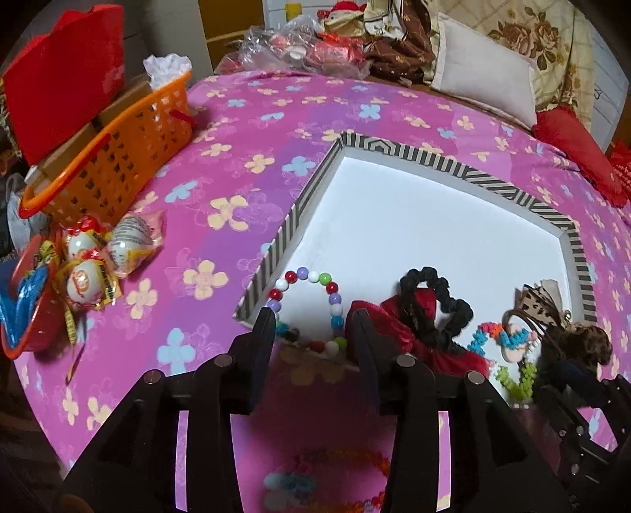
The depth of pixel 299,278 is 0.19 meters.
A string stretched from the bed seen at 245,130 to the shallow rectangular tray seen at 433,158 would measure 0.28 meters.
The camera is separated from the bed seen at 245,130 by 0.33 meters.
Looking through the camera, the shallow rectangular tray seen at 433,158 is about 0.22 meters away.
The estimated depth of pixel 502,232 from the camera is 0.21 meters.
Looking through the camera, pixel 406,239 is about 0.21 meters away.
